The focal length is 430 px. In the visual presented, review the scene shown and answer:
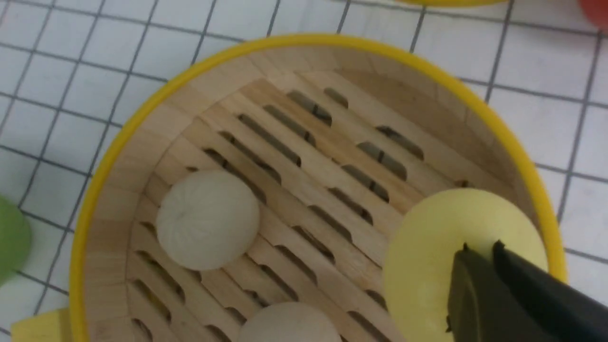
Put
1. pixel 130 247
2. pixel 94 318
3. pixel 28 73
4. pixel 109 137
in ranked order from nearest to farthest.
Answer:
pixel 94 318 < pixel 130 247 < pixel 109 137 < pixel 28 73

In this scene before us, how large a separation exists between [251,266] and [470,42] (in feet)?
0.60

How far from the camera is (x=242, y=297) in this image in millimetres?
232

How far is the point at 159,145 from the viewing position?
0.25 metres

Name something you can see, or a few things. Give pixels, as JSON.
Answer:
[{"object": "pale yellow bun", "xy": [427, 256]}]

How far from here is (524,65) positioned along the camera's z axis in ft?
0.81

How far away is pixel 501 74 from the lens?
25.1 centimetres

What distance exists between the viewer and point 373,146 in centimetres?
23.6

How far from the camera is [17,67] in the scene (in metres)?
0.38

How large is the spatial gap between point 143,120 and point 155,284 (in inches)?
3.60

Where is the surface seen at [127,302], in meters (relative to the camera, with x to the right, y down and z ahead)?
(-0.102, 0.068, 0.237)

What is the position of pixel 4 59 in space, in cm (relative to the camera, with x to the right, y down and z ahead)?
(-27.6, -10.7, 38.5)

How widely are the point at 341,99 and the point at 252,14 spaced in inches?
4.37

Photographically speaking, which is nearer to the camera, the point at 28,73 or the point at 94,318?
the point at 94,318

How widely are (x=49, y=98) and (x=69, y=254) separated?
0.13m

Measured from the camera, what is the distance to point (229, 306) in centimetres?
23.3

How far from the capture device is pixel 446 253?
10.7 centimetres

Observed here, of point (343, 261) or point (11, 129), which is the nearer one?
point (343, 261)
